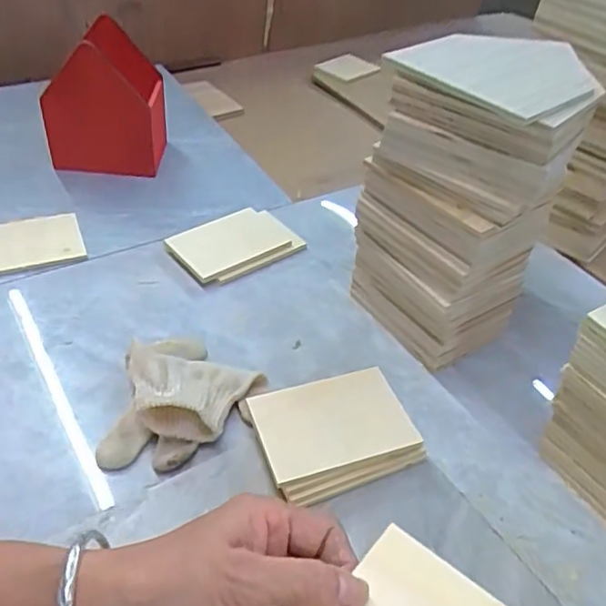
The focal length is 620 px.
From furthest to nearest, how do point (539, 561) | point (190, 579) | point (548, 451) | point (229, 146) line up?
point (229, 146) > point (548, 451) > point (539, 561) > point (190, 579)

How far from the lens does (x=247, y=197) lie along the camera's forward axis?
705 millimetres

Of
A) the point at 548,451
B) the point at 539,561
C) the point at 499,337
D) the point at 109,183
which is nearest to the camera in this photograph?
the point at 539,561

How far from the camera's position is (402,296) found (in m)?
0.527

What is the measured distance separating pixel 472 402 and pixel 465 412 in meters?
0.014

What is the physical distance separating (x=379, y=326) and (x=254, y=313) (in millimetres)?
118

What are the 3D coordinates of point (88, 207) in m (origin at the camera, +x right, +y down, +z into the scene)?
(-0.237, -0.106, 0.682)

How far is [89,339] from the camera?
53.1cm

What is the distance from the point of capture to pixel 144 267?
0.609 metres

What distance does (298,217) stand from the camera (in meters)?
0.690

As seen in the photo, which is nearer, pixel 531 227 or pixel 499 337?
pixel 531 227

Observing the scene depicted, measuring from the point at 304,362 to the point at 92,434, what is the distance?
0.607ft

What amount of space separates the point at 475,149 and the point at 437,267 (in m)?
0.095

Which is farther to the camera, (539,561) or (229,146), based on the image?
(229,146)

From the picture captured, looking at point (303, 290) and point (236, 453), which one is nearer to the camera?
point (236, 453)

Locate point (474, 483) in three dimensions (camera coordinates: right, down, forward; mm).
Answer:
(127, 133, 455)

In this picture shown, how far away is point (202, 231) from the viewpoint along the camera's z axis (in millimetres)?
643

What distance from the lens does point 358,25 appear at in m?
1.405

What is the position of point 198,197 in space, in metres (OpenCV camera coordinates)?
(-0.124, -0.125, 0.730)

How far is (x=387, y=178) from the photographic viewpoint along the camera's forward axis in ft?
1.556

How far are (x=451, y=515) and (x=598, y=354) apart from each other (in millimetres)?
146

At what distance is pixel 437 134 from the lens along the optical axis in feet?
1.404

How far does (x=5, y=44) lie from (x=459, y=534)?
911mm
